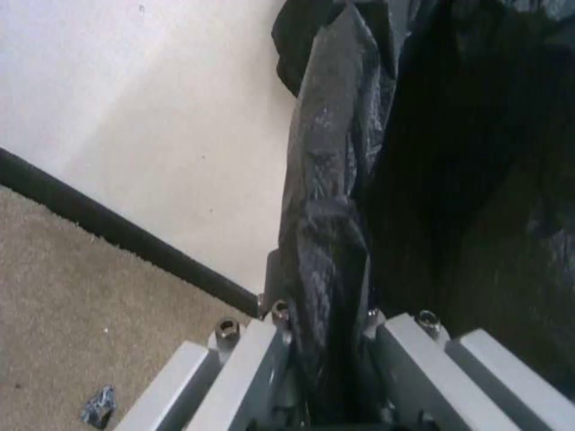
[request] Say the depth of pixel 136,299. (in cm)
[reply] ~52 centimetres
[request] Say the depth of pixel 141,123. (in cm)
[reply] ~40 centimetres
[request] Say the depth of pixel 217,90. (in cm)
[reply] ~37 centimetres
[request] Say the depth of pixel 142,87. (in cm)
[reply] ~37 centimetres
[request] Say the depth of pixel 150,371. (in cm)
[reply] ~49 centimetres
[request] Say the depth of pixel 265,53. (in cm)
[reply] ~34 centimetres
